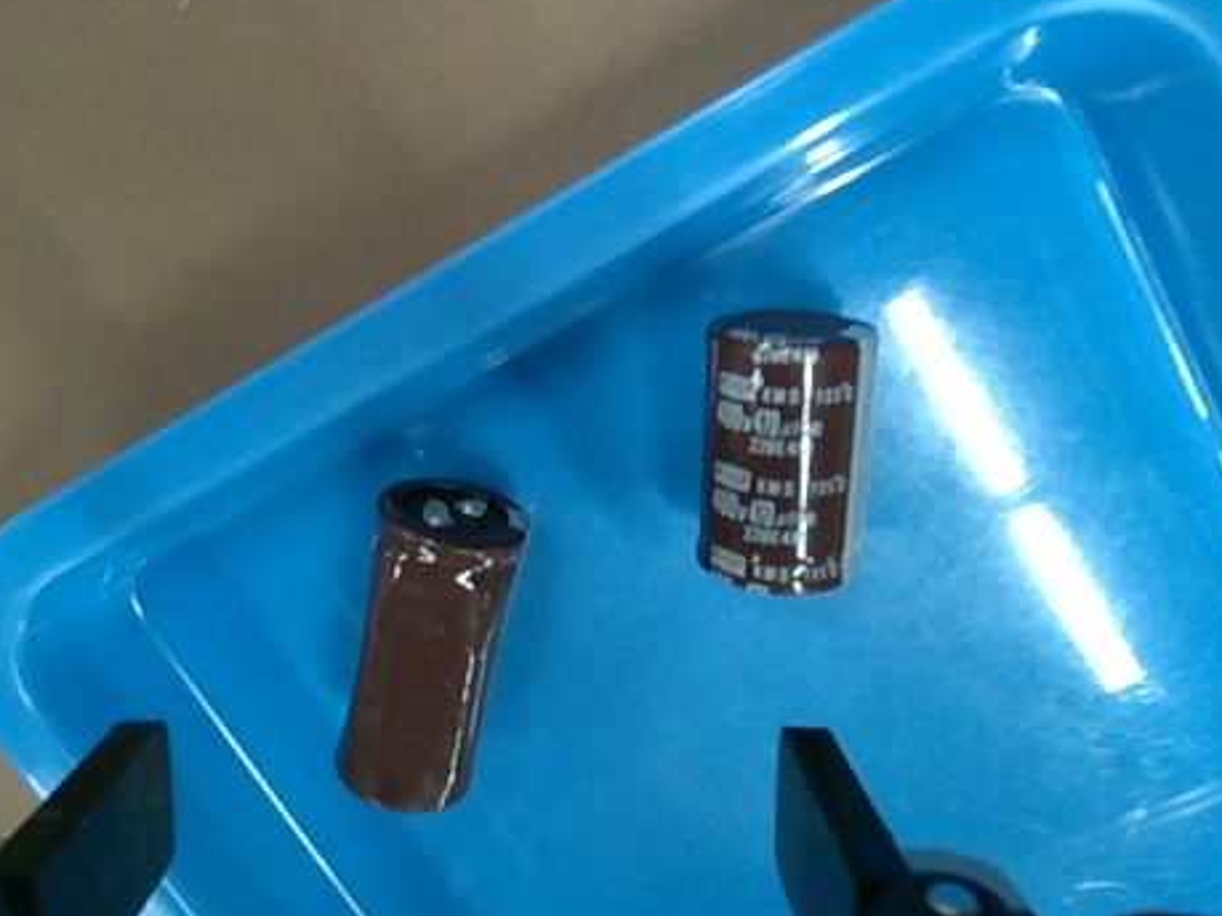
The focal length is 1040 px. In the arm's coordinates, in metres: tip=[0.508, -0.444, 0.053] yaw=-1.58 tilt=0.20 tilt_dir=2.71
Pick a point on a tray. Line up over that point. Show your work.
Tray: at (477, 318)
Going straight down, the gripper lands at: (497, 679)
Offset right in the picture: about 0.000 m
Offset up in the picture: about 0.072 m
Picture right, in the arm's axes = (cos(yaw), sin(yaw)) = (cos(-1.58), sin(-1.58)) = (-0.009, -1.000)
Picture up, in the arm's axes = (-sin(yaw), cos(yaw)) = (1.000, -0.009)
Move = offset right * picture right + offset up * picture up = 0.000 * (-0.009, -1.000) + 0.072 * (1.000, -0.009) = (0.072, -0.001) m
Target = tip + move = (0.508, -0.444) + (0.072, -0.001) = (0.580, -0.445) m
Length of the move = sqrt(0.072^2 + (-0.001)^2) = 0.072 m
Lined up before moving (within 0.02 m)? 0.072 >= 0.02, so no
